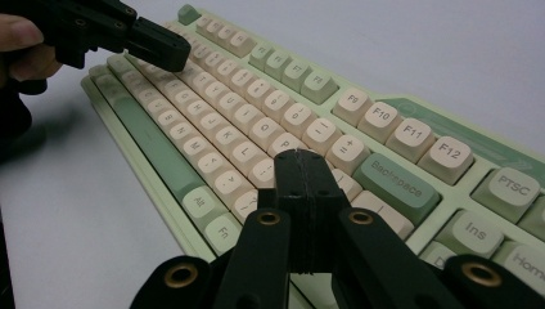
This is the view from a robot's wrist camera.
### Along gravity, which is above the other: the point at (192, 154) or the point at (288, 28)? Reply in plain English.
The point at (192, 154) is higher.

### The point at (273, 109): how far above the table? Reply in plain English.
Its height is 0.033 m.

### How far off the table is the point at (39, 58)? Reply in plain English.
It's 0.067 m up.

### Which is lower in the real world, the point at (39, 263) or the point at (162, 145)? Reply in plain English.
It's the point at (39, 263).

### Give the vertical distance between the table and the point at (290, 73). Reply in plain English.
Its height is 0.037 m.

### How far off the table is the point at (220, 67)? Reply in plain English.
It's 0.034 m up.

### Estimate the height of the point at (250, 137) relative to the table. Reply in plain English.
Its height is 0.025 m.

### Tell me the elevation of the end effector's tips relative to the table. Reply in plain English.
The drop is 0.058 m.

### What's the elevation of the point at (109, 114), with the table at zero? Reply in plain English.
Its height is 0.023 m.

